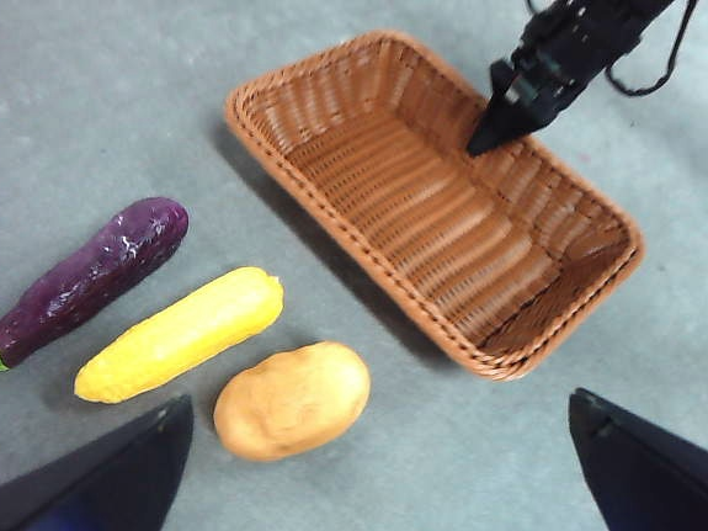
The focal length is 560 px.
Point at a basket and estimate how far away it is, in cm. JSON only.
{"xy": [411, 210], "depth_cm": 46.8}
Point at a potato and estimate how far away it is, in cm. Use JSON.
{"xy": [291, 399], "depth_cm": 31.3}
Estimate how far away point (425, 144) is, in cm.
51.3
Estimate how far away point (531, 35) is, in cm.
39.9
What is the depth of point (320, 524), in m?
0.336
